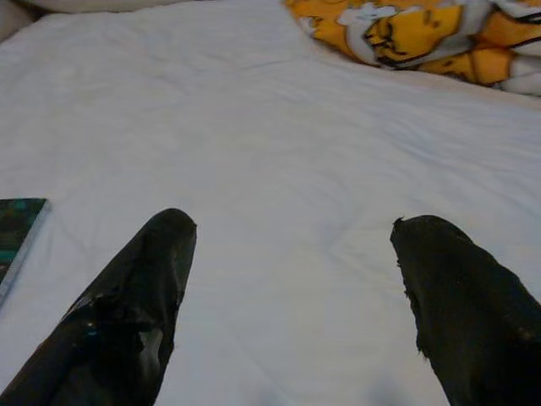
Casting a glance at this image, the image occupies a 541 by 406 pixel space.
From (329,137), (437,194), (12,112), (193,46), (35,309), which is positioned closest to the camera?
(35,309)

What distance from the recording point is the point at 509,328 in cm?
5.9

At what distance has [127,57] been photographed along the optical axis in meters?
0.656

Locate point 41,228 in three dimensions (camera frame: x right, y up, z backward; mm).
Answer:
(-221, -27, -329)

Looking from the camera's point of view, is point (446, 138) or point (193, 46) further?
point (193, 46)

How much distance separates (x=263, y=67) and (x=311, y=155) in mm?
269

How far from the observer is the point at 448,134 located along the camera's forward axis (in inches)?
16.12

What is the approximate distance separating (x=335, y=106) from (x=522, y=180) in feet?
0.783

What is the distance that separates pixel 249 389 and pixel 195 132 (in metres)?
0.322

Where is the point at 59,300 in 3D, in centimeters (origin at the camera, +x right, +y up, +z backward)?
(-16.7, -7.9, -27.0)

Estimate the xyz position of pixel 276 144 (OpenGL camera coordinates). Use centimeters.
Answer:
(0.8, 6.9, -41.9)

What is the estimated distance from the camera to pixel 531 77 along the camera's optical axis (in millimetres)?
448

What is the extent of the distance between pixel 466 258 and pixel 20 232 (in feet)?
1.203

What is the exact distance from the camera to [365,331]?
9.63 inches

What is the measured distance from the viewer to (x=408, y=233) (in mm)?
96

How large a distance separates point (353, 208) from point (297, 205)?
0.054 meters

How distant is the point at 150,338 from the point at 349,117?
0.430m

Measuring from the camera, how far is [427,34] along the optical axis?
484 millimetres

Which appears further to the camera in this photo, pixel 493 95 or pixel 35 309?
pixel 493 95

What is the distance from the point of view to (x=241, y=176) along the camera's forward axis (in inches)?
14.88

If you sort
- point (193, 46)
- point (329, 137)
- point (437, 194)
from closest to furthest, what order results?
point (437, 194), point (329, 137), point (193, 46)

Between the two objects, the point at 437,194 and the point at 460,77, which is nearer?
the point at 437,194

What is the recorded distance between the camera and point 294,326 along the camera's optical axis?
0.250m
